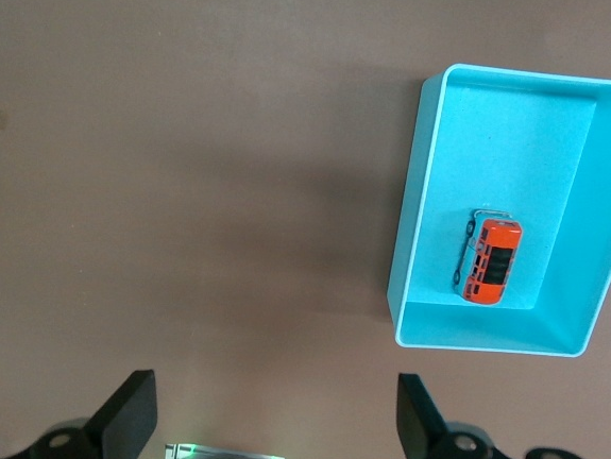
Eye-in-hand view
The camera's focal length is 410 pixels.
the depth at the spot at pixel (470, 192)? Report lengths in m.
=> approx. 0.533 m
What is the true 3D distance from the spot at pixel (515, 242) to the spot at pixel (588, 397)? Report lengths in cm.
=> approx. 33.5 cm
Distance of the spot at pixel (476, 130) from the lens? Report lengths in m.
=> approx. 0.509 m
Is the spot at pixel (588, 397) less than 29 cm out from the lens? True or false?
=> false
